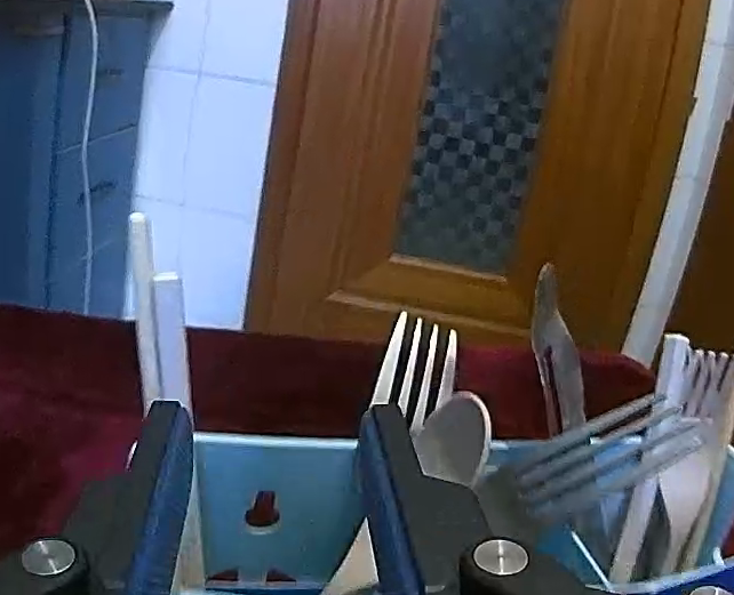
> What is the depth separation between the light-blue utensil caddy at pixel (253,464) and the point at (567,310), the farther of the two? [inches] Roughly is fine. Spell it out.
fifty-three inches
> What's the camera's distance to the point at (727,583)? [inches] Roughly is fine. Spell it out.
six inches
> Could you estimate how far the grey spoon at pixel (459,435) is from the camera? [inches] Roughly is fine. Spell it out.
seven inches
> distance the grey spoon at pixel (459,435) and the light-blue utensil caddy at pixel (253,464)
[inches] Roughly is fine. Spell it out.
two inches
